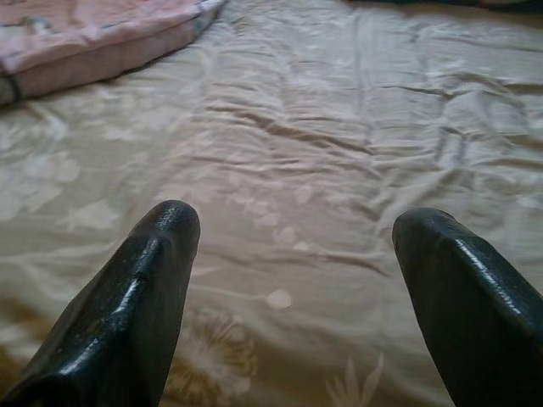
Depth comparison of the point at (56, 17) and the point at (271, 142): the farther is the point at (56, 17).
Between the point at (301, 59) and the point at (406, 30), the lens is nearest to the point at (301, 59).
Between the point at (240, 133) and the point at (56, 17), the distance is five hundred thirty-seven millimetres.
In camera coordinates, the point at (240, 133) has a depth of four hundred ninety-eight millimetres.
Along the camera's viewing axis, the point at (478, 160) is four hundred eighty millimetres out.
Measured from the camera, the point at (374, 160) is four hundred seventy millimetres away.
